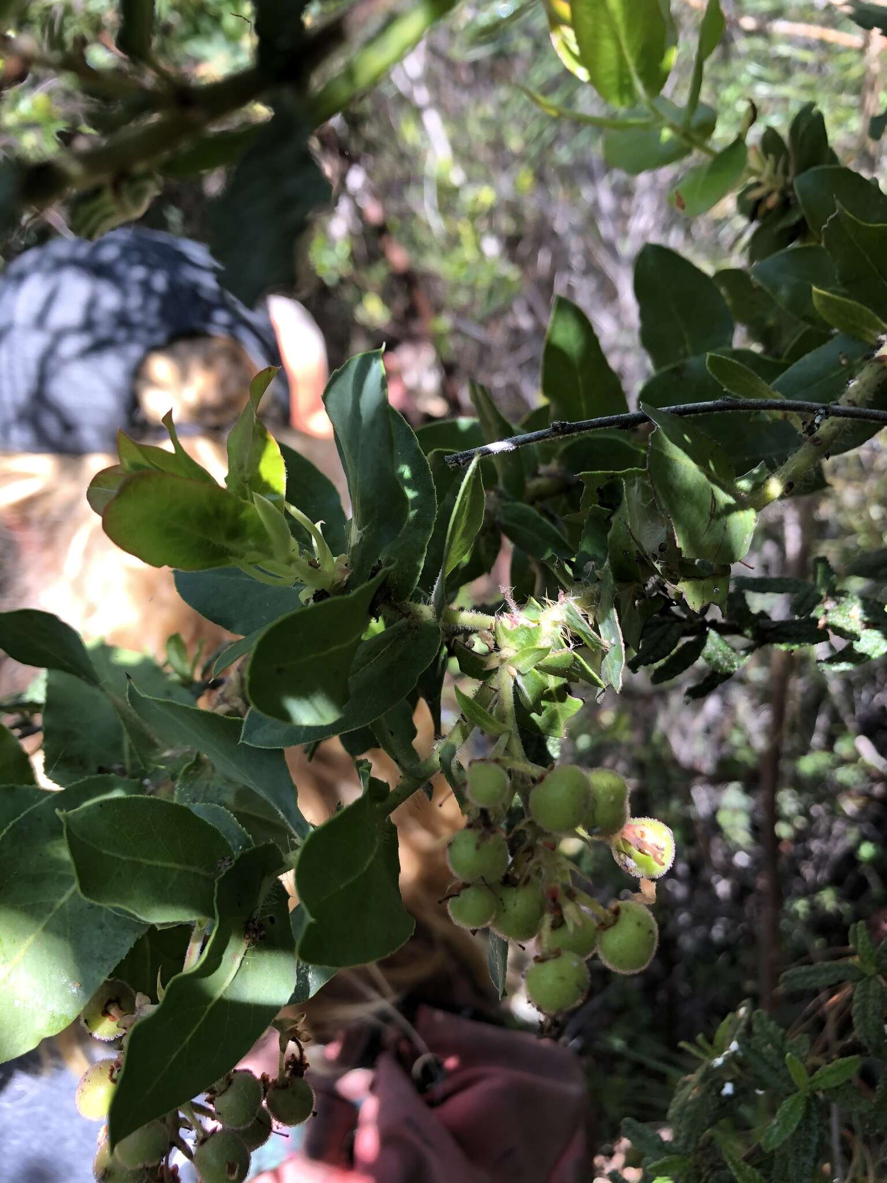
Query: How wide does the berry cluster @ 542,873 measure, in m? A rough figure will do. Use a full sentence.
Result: The berry cluster @ 542,873 is roughly 0.03 metres across.
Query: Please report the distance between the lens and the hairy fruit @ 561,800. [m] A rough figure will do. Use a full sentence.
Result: Relative to the camera, the hairy fruit @ 561,800 sits at a depth of 0.15 metres.
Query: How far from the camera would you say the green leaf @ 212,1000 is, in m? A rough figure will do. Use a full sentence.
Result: The camera sees the green leaf @ 212,1000 at a depth of 0.15 metres.
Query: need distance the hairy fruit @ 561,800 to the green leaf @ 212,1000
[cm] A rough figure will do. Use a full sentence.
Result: The vector from the hairy fruit @ 561,800 to the green leaf @ 212,1000 has a length of 5 centimetres.
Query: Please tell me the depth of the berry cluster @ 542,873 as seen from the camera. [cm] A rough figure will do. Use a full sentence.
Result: The range from the camera to the berry cluster @ 542,873 is 16 centimetres.
